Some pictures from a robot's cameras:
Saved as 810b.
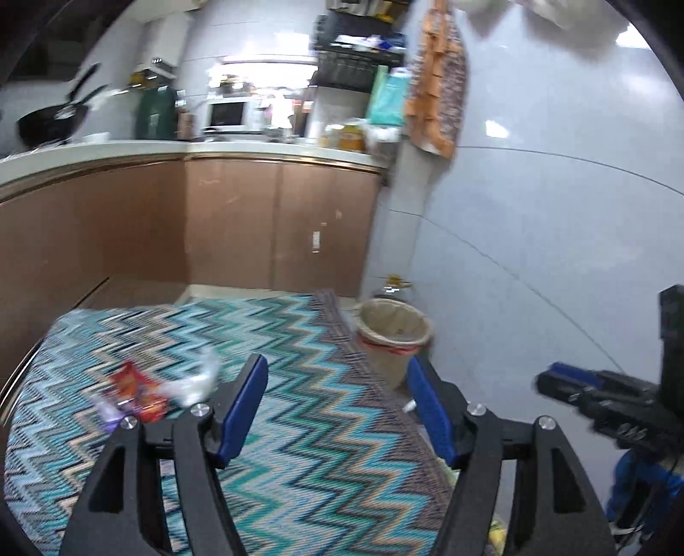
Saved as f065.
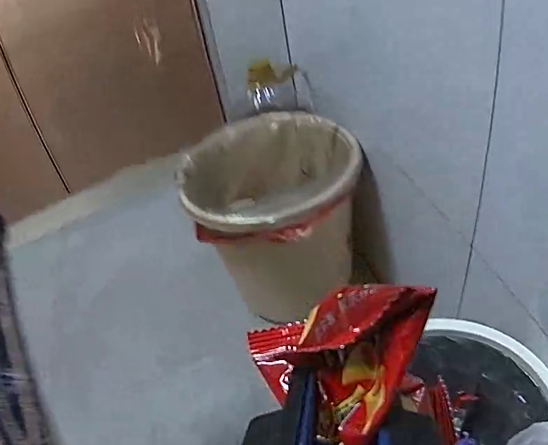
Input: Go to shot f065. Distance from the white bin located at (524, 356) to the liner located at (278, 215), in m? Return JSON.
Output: {"estimate_m": 0.327}
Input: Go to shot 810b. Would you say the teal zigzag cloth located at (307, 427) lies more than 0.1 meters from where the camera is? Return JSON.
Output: {"estimate": true}
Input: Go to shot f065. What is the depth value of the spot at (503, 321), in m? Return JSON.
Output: {"estimate_m": 0.394}
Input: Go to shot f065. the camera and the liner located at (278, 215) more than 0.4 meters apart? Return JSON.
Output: {"estimate": true}
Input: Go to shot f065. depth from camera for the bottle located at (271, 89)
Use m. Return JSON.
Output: {"estimate_m": 0.770}
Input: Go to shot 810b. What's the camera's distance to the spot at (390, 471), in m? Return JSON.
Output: {"estimate_m": 0.233}
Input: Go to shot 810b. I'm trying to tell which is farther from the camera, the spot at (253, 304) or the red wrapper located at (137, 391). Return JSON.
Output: {"estimate": "spot at (253, 304)"}
